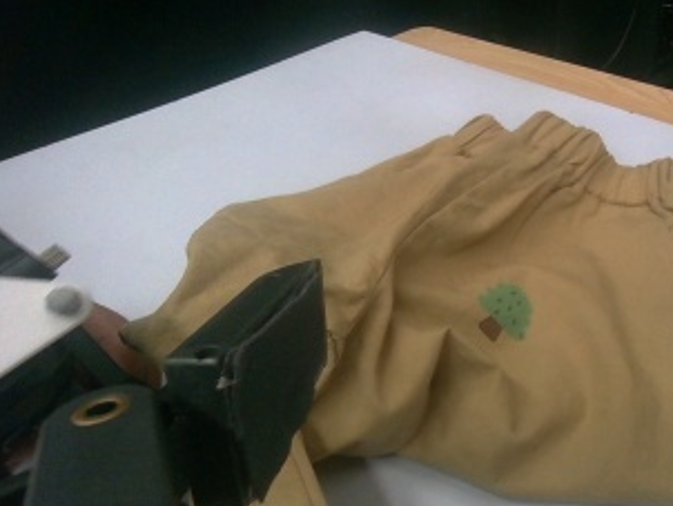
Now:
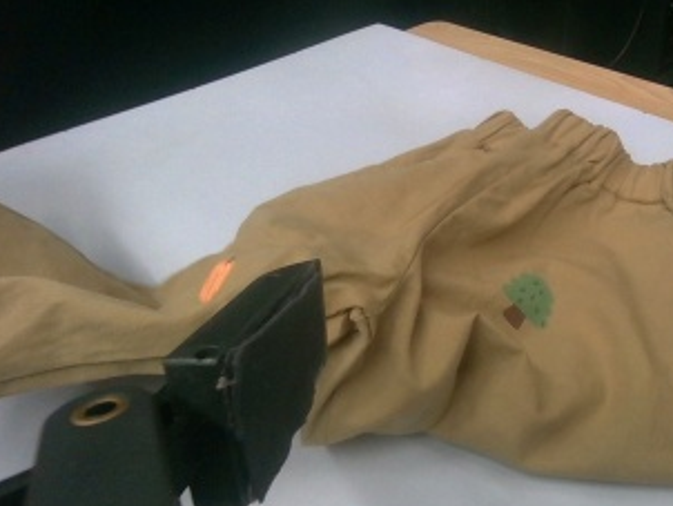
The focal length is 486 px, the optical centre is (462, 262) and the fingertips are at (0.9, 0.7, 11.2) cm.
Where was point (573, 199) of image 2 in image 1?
[555, 203]
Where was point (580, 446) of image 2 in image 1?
[558, 466]
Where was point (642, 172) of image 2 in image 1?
[627, 174]
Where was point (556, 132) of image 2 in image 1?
[536, 135]
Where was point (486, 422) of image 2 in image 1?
[460, 442]
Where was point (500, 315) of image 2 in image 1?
[475, 327]
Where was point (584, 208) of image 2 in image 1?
[567, 212]
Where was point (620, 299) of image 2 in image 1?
[602, 307]
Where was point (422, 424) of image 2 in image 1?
[393, 444]
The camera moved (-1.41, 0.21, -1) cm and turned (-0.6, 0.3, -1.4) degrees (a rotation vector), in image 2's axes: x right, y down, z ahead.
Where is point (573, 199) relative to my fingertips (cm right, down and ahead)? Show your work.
In image 1: (555, 203)
Lens distortion: small
Corrected for the turn = (555, 203) rotated by (0.6, -0.3, 1.4) degrees = (554, 200)
Parallax in x = 554 − 573 = -19 px
Pixels from centre = 554 − 462 = 92 px
Depth = (focal length × move right − pixels from centre × move ahead) / parallax = (486 × (-1.41) − 92 × (-1)) / (-19) = (-685.26 − (-92)) / (-19) = -593.26 / (-19) = 31.2 cm
Right of the camera = (x − centre x) × depth / focal length = (573 − 462) × 31.2 / 486 = 7.1 cm
Down from the camera = (y − centre y) × depth / focal length = (199 − 262) × 31.2 / 486 = -4.0 cm
From the fingertips = (right, down, depth) − fingertips = (7.1, -4.0, 31.2) − (0.9, 0.7, 11.2) = (6.2, -4.7, 20.0) cm
Between the fingers? no
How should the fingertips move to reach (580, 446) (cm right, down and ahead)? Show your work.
In image 1: (558, 466)
Lens distortion: small
Corrected for the turn = (558, 466) rotated by (0.6, -0.3, 1.4) degrees = (550, 462)
Parallax in x = 550 − 580 = -30 px
Pixels from centre = 550 − 462 = 88 px
Depth = (focal length × move right − pixels from centre × move ahead) / parallax = (486 × (-1.41) − 88 × (-1)) / (-30) = (-685.26 − (-88)) / (-30) = -597.26 / (-30) = 19.9 cm
Right of the camera = (x − centre x) × depth / focal length = (580 − 462) × 19.9 / 486 = 4.8 cm
Down from the camera = (y − centre y) × depth / focal length = (446 − 262) × 19.9 / 486 = 7.5 cm
From the fingertips = (right, down, depth) − fingertips = (4.8, 7.5, 19.9) − (0.9, 0.7, 11.2) = (3.9, 6.8, 8.7) cm
Between the fingers? no
